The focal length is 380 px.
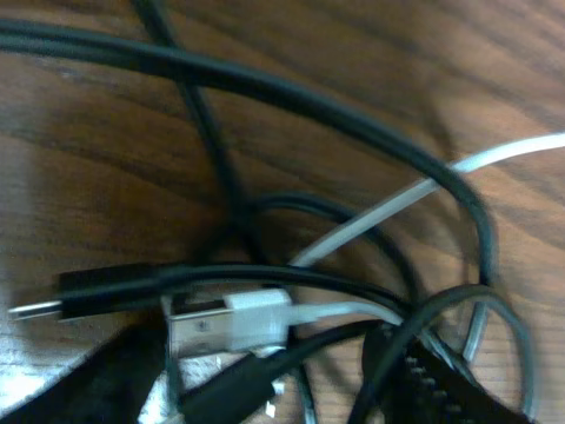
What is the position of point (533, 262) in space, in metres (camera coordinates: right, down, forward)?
(0.088, 0.018, 0.137)

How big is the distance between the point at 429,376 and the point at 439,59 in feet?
0.260

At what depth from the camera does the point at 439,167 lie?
0.112 metres

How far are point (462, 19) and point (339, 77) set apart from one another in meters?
0.038

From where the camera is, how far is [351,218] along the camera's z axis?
107 mm

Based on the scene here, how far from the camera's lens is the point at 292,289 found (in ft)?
0.343

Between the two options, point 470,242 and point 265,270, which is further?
point 470,242

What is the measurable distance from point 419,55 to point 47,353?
0.120 metres

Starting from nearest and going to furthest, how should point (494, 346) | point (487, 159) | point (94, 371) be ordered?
point (94, 371), point (487, 159), point (494, 346)

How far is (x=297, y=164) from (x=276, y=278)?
30 mm

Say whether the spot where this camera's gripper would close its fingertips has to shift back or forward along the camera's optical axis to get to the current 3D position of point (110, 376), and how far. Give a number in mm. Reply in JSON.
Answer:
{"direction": "back", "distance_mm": 23}

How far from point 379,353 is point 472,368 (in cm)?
6.9

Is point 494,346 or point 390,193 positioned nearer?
point 390,193

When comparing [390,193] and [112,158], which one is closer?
[112,158]

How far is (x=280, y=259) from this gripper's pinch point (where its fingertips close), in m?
0.023

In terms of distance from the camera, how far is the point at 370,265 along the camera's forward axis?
0.114m

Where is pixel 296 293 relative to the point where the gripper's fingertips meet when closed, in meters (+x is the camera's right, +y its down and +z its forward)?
(0.009, -0.011, 0.010)

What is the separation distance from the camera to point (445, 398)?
0.064 m

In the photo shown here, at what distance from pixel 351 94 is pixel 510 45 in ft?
0.167

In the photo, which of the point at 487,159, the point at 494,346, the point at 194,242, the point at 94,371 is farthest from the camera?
the point at 494,346

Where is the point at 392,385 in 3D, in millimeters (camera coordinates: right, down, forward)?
(25, 39, 86)

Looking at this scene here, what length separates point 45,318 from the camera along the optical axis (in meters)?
0.087

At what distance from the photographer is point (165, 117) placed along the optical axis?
8.4cm

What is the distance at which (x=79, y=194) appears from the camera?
8.3cm

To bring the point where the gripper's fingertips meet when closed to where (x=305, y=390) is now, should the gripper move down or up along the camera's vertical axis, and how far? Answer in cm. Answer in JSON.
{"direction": "down", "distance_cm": 2.0}

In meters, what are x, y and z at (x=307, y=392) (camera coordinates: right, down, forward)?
(0.007, 0.055, 0.115)

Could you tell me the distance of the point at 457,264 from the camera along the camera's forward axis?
125 millimetres
